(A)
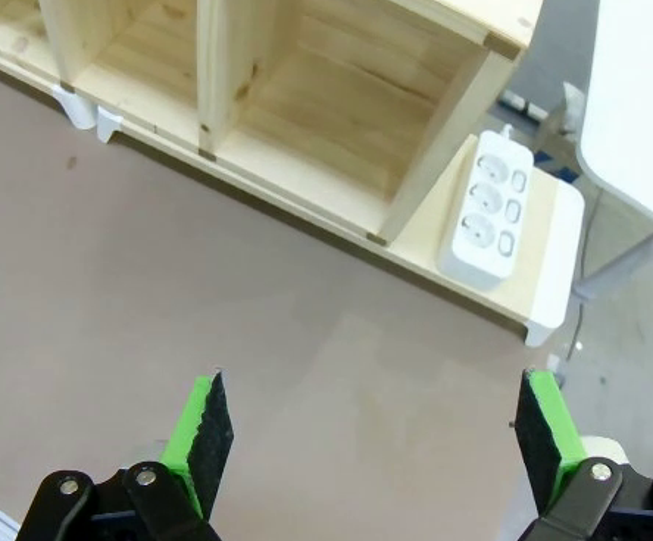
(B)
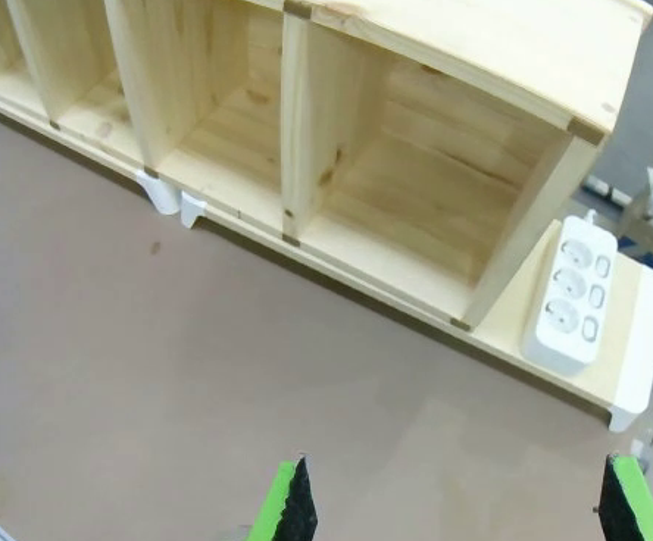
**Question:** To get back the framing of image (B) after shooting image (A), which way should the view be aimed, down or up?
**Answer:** Up.

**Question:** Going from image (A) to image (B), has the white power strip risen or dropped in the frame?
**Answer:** Dropped.

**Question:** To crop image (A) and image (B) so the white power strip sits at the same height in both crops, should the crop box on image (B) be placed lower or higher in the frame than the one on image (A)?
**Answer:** Lower.

